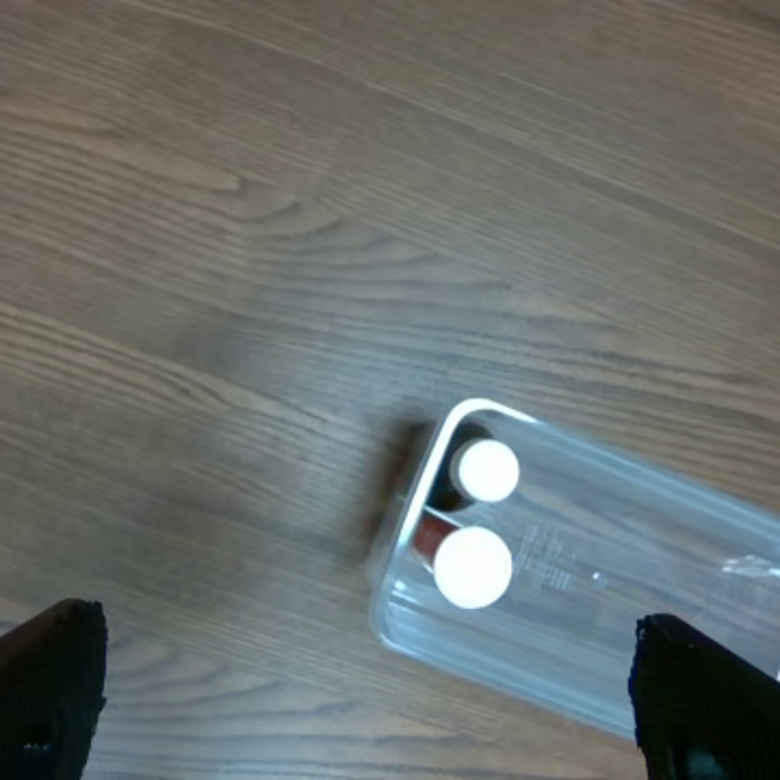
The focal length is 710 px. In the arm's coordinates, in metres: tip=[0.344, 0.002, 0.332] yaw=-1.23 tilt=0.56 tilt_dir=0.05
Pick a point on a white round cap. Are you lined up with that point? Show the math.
White round cap: pixel (473, 564)
Going straight down, the gripper lands at: (268, 488)
Error right in the picture ≈ 0.083 m
Error up in the picture ≈ -0.024 m
Picture right, in the arm's axes = (cos(yaw), sin(yaw)) = (cos(-1.23), sin(-1.23)) = (0.334, -0.942)
Picture up, in the arm's axes = (-sin(yaw), cos(yaw)) = (0.942, 0.334)
Move = error right × picture right + error up × picture up = 0.083 × (0.334, -0.942) + (-0.024) × (0.942, 0.334) = (0.005, -0.086) m
Target = tip + move = (0.344, 0.002) + (0.005, -0.086) = (0.349, -0.084) m
Distance to move = √(0.005² + (-0.086)²) = 0.086 m
Lined up (within 0.02 m)? 0.086 ≥ 0.02, so no
